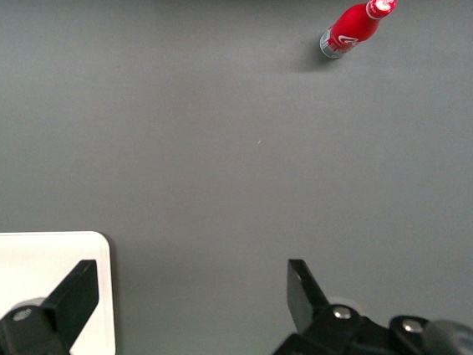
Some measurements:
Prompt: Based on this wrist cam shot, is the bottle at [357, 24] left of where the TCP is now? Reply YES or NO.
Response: NO

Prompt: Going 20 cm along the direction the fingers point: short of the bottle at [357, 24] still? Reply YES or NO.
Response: YES

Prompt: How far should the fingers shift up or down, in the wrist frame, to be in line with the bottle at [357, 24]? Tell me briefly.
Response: Around 19.4 cm up, I think.

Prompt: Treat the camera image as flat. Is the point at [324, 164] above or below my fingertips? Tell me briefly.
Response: The point at [324, 164] appears above the fingertips in the camera image.

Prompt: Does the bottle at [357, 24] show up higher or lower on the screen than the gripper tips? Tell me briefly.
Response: The bottle at [357, 24] is higher in the 2D image.

